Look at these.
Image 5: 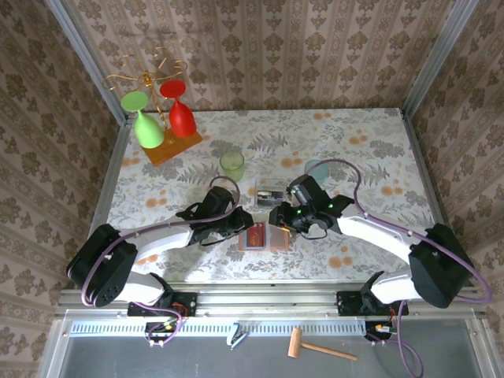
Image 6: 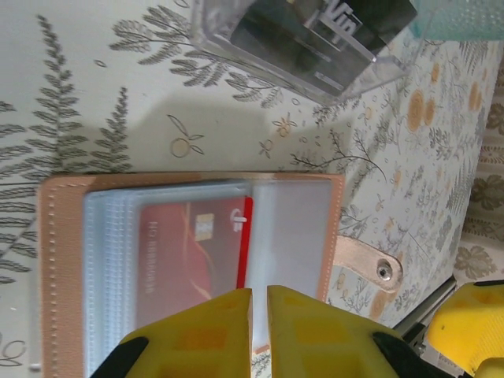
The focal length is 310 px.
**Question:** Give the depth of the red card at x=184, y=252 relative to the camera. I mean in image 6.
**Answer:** 12.0 cm

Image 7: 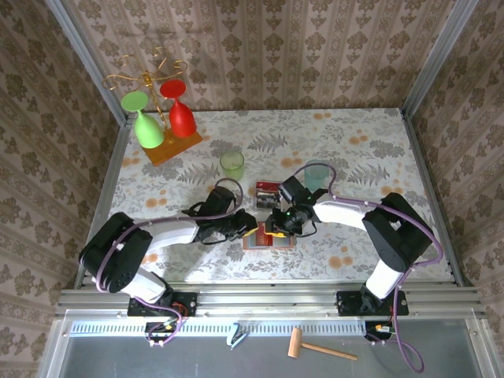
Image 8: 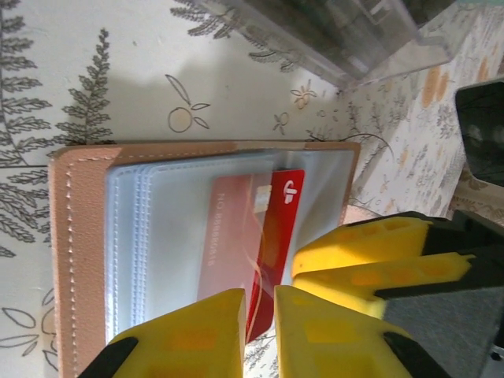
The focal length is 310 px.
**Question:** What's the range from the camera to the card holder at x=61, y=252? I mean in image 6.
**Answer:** 9.7 cm

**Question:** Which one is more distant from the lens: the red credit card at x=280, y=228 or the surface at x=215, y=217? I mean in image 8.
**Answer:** the red credit card at x=280, y=228

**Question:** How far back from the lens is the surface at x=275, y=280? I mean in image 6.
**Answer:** 16.9 cm

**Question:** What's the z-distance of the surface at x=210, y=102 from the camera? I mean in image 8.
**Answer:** 10.2 cm

